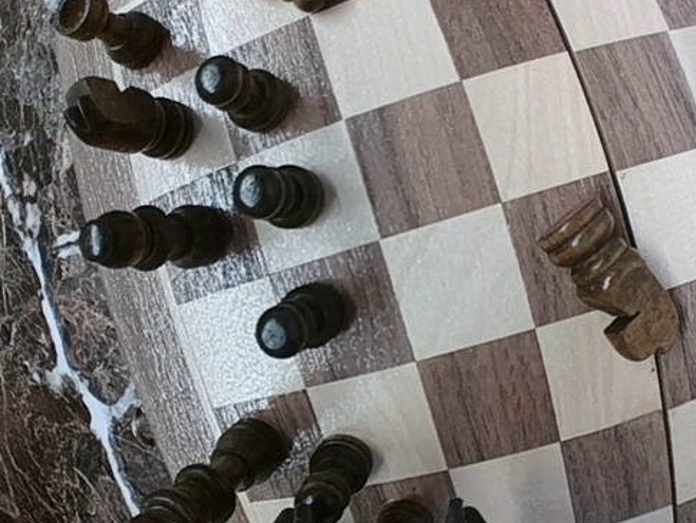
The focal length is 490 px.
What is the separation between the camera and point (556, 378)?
0.357 feet

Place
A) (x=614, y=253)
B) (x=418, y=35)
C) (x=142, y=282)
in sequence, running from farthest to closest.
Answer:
(x=142, y=282), (x=418, y=35), (x=614, y=253)

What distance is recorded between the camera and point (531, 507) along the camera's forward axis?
0.112 meters

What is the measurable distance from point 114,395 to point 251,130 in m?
0.117

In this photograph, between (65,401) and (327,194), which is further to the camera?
(65,401)

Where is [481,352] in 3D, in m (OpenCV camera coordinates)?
(0.032, 0.022, 0.113)

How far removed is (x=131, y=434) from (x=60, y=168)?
106 mm

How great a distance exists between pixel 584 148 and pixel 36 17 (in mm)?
219

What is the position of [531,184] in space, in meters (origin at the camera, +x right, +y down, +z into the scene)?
(0.042, -0.018, 0.107)

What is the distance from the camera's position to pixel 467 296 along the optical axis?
0.113m

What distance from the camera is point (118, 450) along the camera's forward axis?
171mm

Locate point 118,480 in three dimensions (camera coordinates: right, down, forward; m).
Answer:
(-0.095, 0.088, 0.173)

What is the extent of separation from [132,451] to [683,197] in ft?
0.658

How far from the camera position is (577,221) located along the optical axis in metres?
0.091

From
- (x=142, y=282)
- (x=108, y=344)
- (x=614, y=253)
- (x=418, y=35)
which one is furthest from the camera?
(x=108, y=344)

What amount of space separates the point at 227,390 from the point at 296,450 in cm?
2.5

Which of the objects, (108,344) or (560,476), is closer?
(560,476)

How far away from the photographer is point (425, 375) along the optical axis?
11.6 centimetres

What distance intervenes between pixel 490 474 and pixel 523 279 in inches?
2.01

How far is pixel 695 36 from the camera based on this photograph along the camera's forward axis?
0.309 ft

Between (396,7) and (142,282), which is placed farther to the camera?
(142,282)

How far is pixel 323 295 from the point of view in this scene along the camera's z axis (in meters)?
0.115

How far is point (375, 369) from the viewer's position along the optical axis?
0.392 ft
